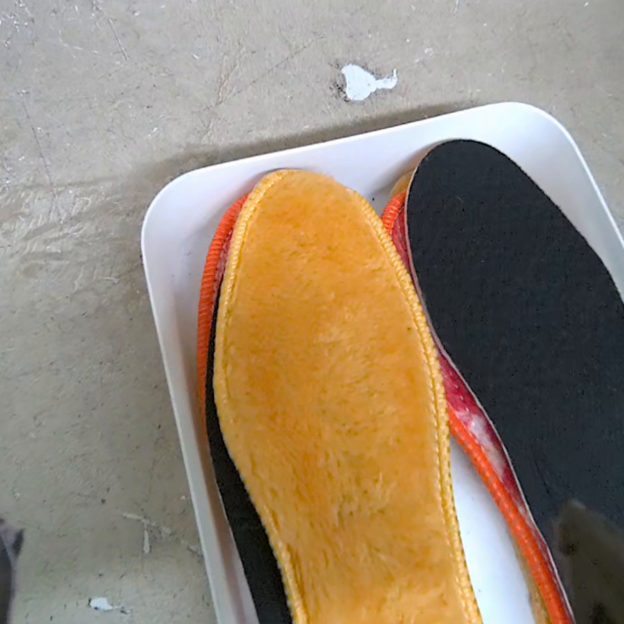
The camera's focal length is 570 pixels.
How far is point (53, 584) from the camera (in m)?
0.20
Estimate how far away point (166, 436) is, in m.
0.22
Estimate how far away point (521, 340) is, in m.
0.22
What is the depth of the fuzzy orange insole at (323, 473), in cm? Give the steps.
True span ≈ 6.9 cm
Edges: (248, 490), (448, 447)
Apparent span = √((448 − 248)² + (490 − 447)²) = 205 px
Depth = focal length × true span / apparent span = 570 × 6.9 / 205 = 19.2 cm
